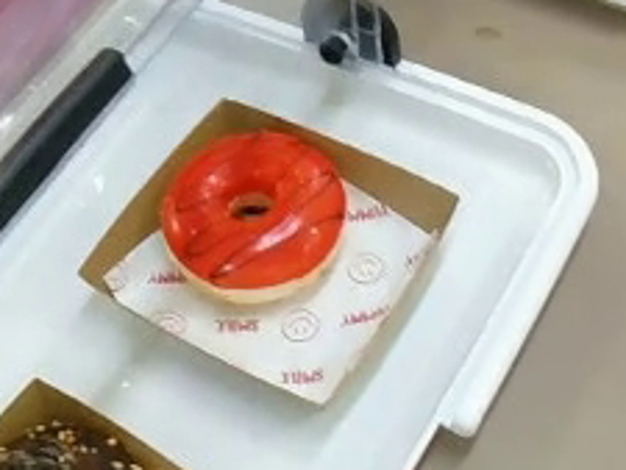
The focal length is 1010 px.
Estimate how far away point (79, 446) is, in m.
0.436
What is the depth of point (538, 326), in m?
0.466
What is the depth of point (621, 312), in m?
0.460
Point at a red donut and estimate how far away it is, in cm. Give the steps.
Position in the image: (254, 209)
Opposite edges: (162, 216), (343, 216)
Span in pixels = 343 − 162 = 181 px
Real span ≈ 8.8 cm
Depth = focal length × real span / span in pixels = 1010 × 8.8 / 181 = 49.1 cm
